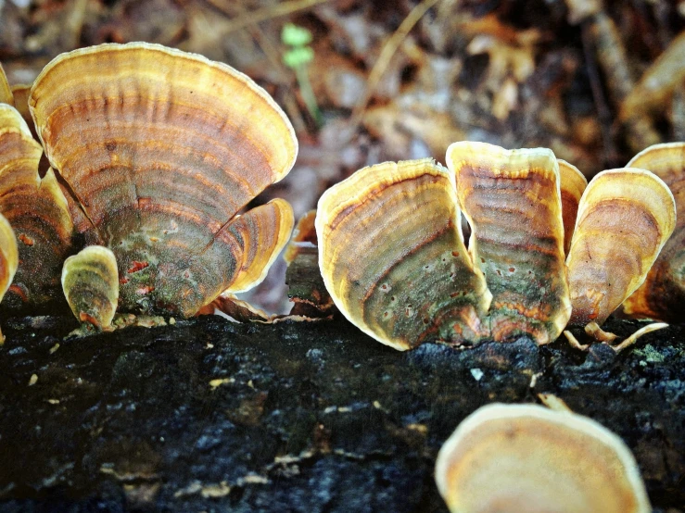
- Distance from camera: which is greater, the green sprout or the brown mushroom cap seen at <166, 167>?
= green sprout
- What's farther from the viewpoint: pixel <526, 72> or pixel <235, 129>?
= pixel <526, 72>
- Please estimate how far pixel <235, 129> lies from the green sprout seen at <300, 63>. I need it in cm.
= 16.6
